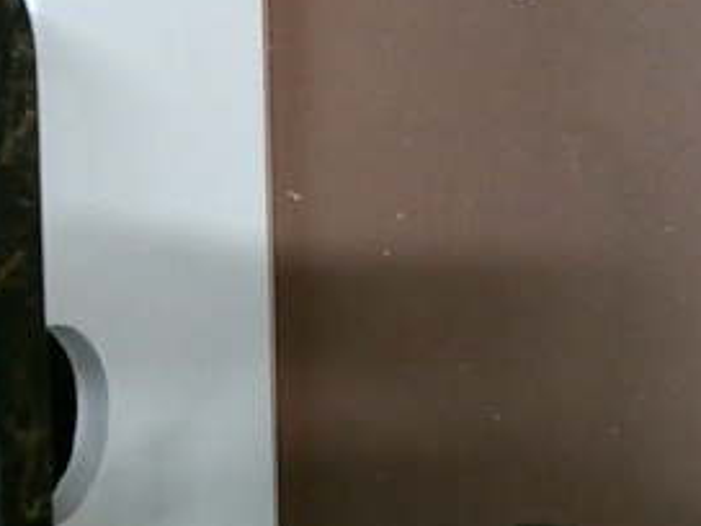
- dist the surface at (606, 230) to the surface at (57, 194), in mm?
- My estimate is 141 mm.
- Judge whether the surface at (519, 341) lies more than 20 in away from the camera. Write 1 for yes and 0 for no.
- 0
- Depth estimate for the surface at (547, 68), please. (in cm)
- 26.2 cm.
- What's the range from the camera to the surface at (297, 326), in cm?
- It's 29.9 cm away.
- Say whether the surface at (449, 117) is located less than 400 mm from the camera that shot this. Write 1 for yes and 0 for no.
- 1
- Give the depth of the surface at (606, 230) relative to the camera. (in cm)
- It's about 26.2 cm away.
